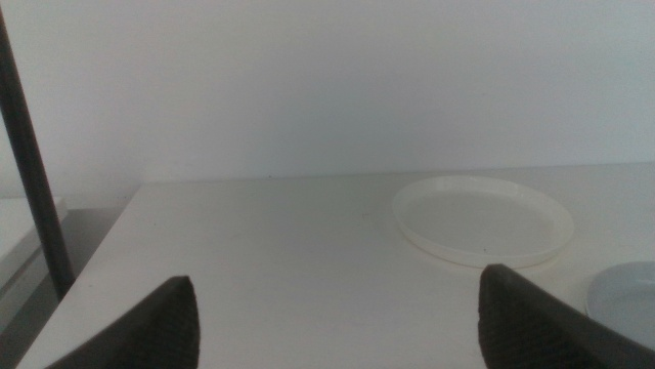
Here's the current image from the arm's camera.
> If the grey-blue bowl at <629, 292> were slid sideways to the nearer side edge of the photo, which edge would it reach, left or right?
Right.
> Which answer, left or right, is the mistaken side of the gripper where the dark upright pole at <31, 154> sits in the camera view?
Right.
